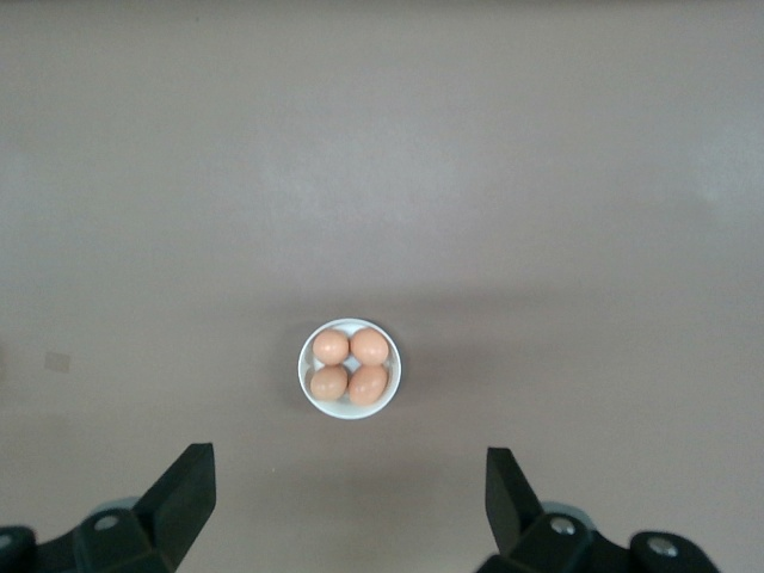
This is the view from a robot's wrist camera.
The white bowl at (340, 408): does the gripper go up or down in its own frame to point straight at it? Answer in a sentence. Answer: You'd move down.
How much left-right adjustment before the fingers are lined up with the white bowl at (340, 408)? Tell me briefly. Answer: Maybe 38mm to the left.
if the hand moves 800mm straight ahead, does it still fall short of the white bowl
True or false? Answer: False
